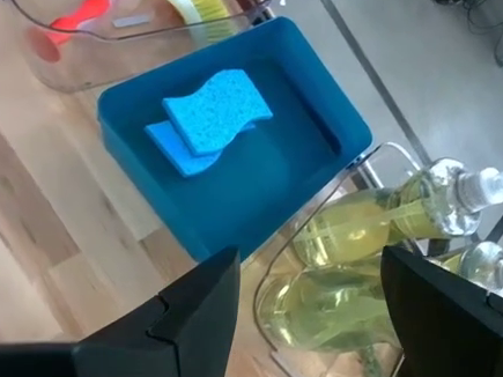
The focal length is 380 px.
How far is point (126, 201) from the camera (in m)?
0.36
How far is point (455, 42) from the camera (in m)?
2.35
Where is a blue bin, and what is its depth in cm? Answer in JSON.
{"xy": [223, 207], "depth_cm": 40.6}
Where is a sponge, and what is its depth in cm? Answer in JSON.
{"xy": [219, 112], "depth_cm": 38.9}
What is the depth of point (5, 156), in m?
0.32
